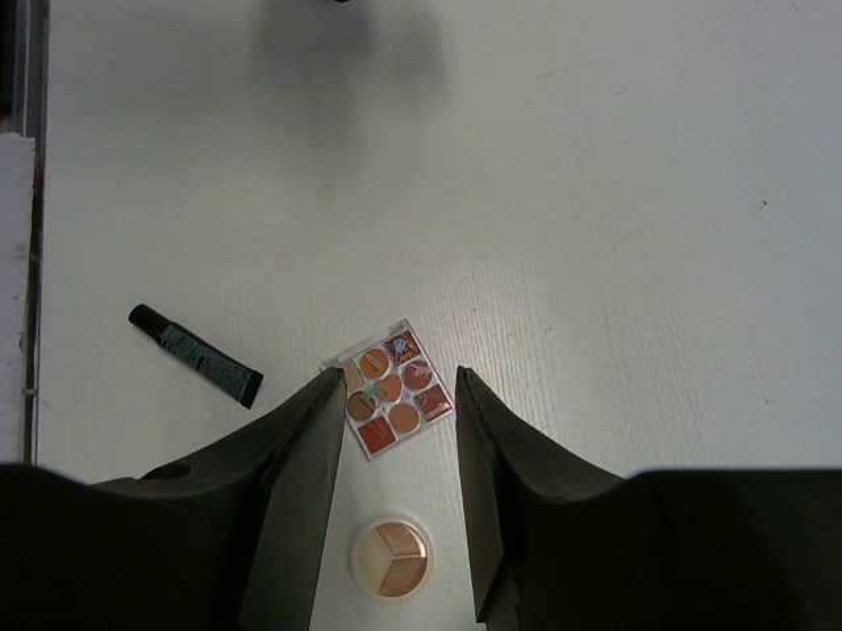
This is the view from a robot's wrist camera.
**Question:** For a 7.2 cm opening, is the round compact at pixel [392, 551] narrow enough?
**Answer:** Yes.

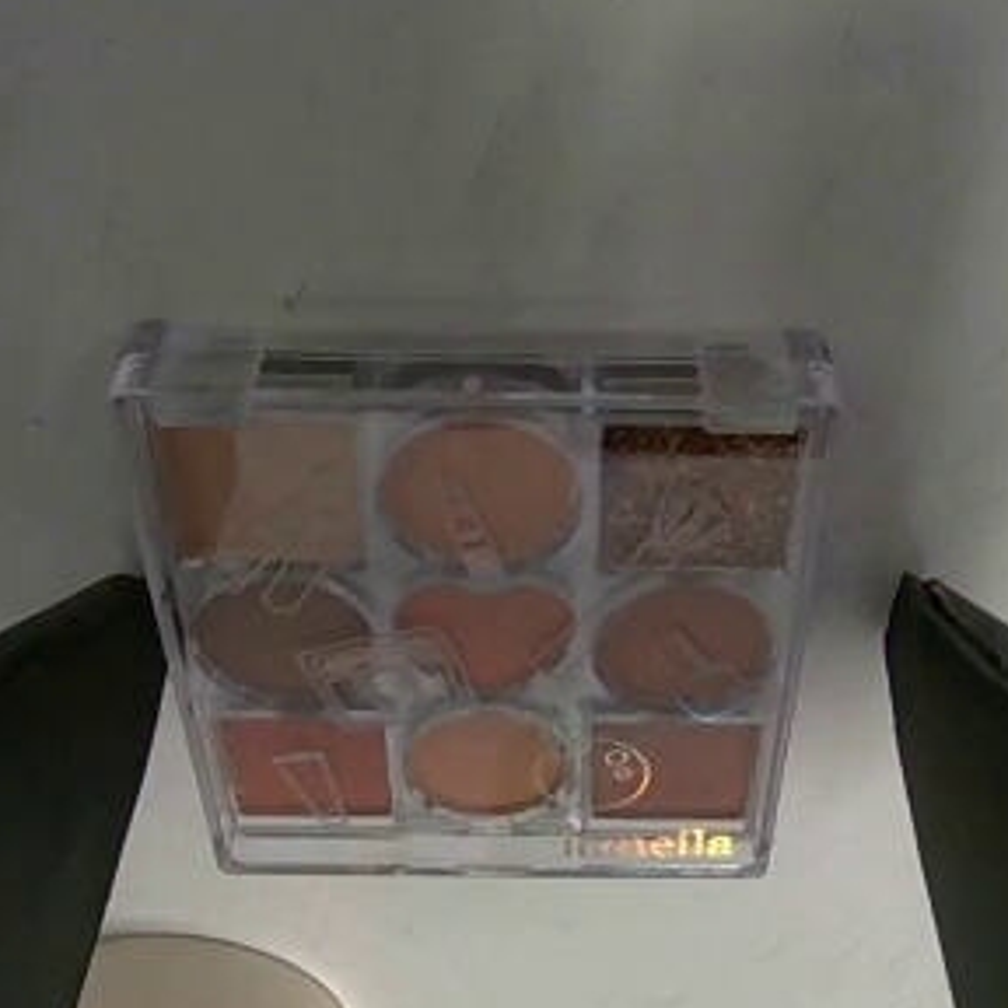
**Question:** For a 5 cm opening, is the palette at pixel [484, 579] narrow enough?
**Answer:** No.

